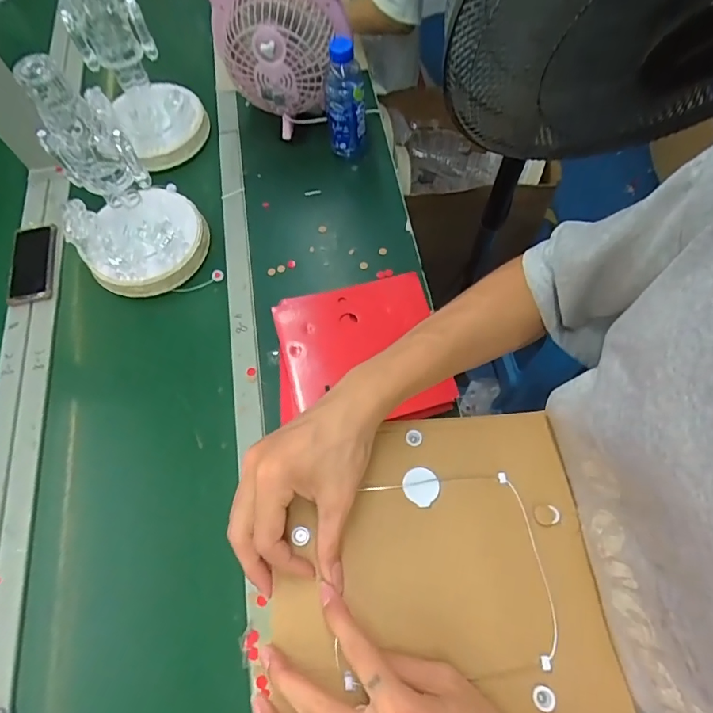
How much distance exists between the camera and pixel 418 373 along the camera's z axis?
1.134 ft

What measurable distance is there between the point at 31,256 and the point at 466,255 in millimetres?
946

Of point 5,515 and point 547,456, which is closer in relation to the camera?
point 547,456

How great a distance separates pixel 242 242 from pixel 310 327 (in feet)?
0.819

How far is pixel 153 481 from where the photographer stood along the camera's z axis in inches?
28.48

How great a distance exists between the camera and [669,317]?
0.239 metres

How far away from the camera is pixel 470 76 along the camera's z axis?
536 mm

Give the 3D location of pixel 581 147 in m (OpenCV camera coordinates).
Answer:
(0.283, -0.262, 0.591)

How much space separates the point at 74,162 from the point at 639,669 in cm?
84.6

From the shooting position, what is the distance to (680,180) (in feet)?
0.852

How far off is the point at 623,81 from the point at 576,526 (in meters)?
0.396

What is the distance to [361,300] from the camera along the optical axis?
75.2cm

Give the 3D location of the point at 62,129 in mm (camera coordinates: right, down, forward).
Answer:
(-396, -305, 633)

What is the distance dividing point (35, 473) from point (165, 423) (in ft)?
0.662

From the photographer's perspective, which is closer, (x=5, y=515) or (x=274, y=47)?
(x=5, y=515)

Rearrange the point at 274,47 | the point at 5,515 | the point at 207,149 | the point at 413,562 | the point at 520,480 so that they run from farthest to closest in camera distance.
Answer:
the point at 207,149 → the point at 274,47 → the point at 5,515 → the point at 520,480 → the point at 413,562

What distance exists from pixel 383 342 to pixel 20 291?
65.8 cm

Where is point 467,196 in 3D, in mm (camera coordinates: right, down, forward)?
(264, -381, 1122)

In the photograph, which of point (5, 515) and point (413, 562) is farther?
point (5, 515)

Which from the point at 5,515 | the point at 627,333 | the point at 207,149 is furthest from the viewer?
the point at 207,149

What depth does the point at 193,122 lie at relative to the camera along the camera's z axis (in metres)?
0.963

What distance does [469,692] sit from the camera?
0.853 ft

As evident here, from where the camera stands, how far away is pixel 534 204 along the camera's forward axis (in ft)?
3.864
